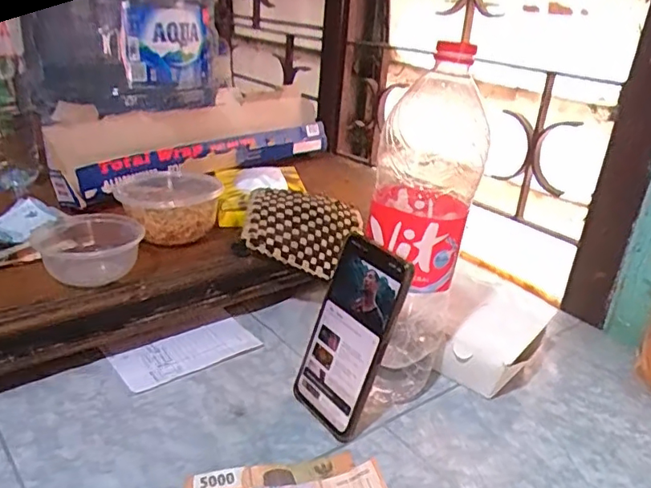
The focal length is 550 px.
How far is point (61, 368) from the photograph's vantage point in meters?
0.52

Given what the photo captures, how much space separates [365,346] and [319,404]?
3.14 inches

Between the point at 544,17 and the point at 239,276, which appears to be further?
the point at 544,17

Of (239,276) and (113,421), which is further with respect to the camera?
(239,276)

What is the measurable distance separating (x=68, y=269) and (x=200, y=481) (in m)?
0.27

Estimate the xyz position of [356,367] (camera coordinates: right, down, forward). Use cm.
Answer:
(2.6, 10.5, 46.7)

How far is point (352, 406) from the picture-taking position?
0.46 metres

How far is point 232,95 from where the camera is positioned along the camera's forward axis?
83.1 cm

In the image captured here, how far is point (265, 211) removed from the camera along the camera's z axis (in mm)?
643

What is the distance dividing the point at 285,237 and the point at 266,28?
680mm

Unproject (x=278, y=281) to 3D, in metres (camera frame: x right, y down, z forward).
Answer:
(-0.056, 0.044, 0.649)

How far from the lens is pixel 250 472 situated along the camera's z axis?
42.8 cm

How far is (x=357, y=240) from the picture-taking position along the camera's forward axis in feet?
1.57

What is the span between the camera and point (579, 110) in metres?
0.74

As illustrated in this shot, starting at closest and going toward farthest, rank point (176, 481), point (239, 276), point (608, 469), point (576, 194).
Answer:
point (176, 481) → point (608, 469) → point (239, 276) → point (576, 194)

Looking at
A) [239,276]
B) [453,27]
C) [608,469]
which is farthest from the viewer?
[453,27]

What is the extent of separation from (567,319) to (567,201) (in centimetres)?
17.4

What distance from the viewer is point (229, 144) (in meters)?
0.79

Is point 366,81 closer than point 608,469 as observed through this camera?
No

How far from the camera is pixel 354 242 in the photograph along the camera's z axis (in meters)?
0.48

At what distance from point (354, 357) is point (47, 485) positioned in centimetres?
25.2

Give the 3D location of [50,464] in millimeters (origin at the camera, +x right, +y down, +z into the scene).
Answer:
(-213, 170, 425)

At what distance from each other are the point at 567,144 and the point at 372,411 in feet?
1.51
